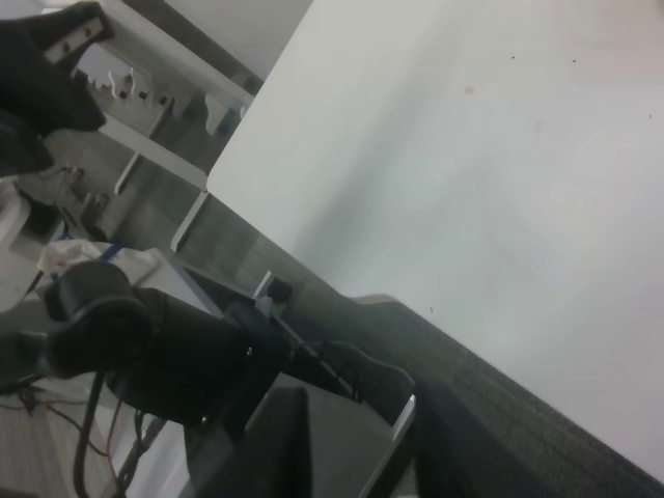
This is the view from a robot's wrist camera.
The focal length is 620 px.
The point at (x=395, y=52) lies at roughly 70.4 cm from the camera.
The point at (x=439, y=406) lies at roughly 10.5 cm from the camera.
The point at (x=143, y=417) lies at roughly 56.6 cm from the camera.
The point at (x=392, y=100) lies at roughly 66.6 cm from the camera.
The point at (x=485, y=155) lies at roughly 52.7 cm from the camera.
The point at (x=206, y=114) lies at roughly 319.1 cm from the camera.
